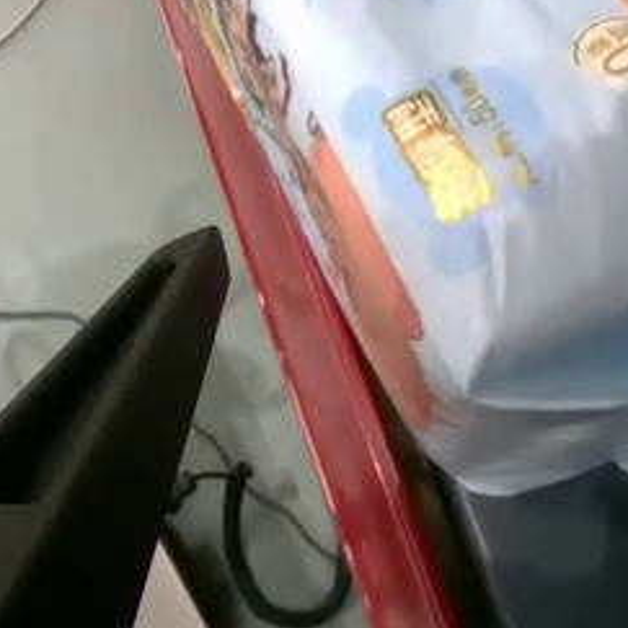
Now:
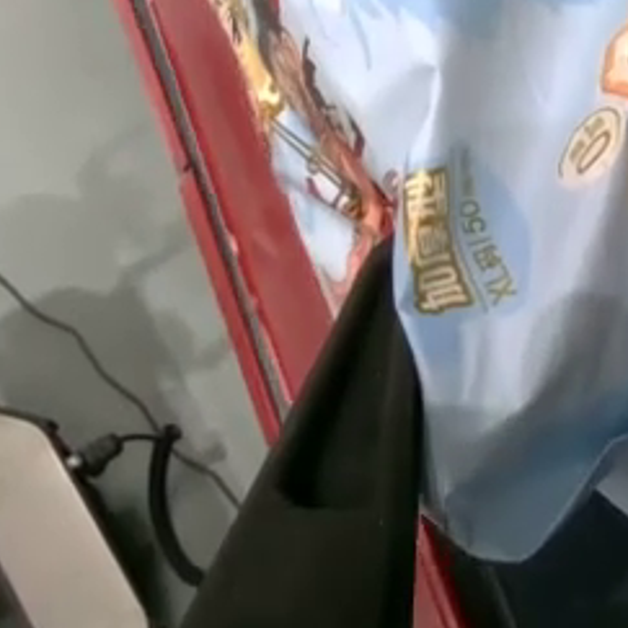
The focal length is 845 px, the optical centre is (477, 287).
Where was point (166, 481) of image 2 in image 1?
[240, 518]
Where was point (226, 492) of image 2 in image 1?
[299, 528]
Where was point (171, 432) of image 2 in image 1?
[244, 470]
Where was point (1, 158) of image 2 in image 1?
[85, 209]
